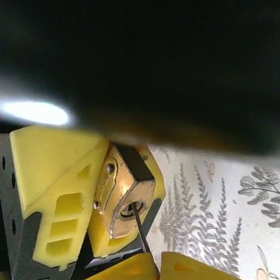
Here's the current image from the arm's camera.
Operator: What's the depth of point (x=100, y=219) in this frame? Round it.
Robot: 0.13 meters.
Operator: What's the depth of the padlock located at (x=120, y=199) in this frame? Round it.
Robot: 0.10 meters.
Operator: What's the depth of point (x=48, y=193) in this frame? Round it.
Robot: 0.10 meters.
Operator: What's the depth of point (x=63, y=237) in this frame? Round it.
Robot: 0.12 meters.
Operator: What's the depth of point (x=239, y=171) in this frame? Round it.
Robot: 0.16 meters.
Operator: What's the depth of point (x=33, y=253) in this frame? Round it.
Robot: 0.12 meters.
